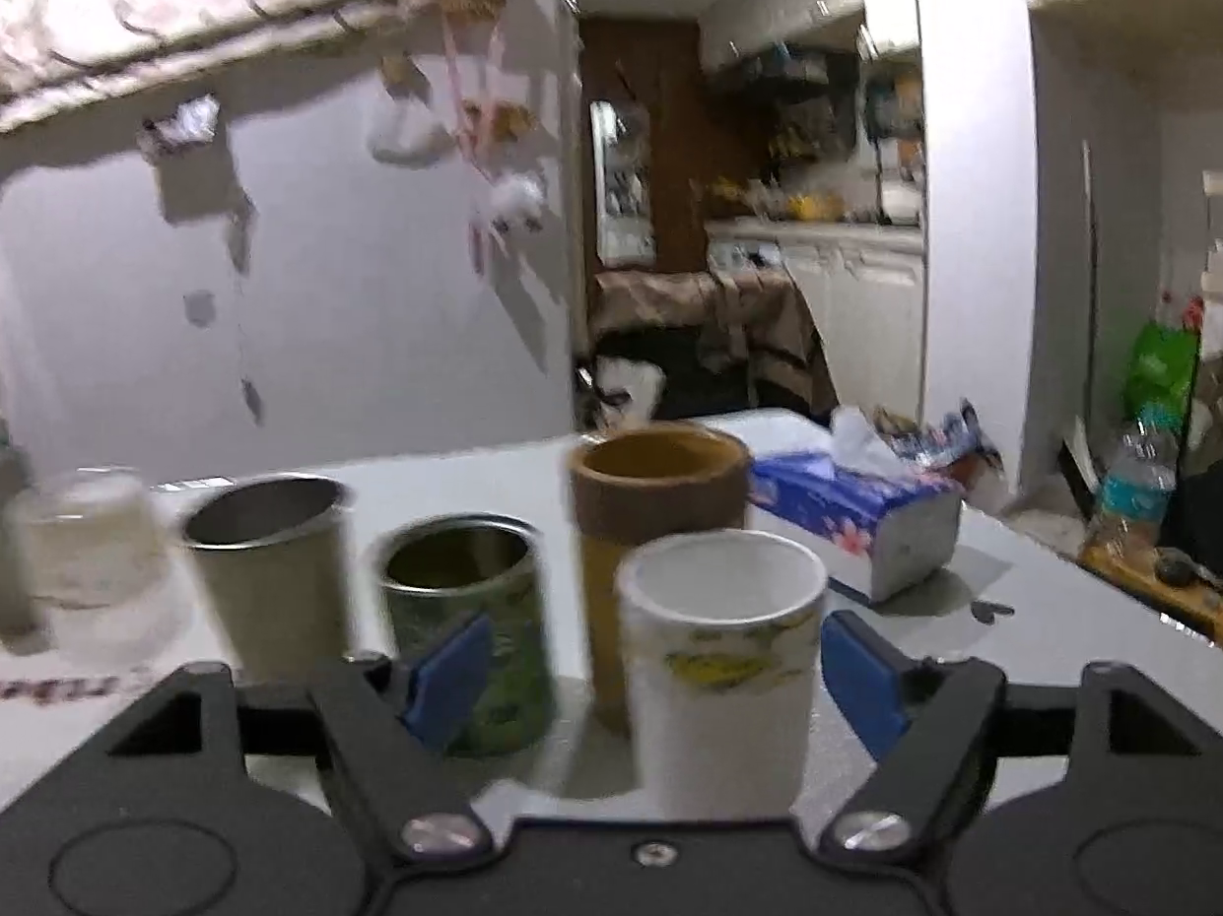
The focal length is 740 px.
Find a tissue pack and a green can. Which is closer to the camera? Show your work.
Tissue pack: pixel (879, 533), depth ≈ 36.7 cm
Green can: pixel (441, 568), depth ≈ 31.1 cm
Depths: 31.1 < 36.7
Closer to the camera: green can
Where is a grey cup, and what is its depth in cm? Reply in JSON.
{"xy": [299, 573], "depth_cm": 25.9}
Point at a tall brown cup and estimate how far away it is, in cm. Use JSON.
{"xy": [633, 493], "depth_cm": 25.1}
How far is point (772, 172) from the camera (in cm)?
339.7
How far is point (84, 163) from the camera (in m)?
0.894
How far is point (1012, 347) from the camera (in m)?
1.588
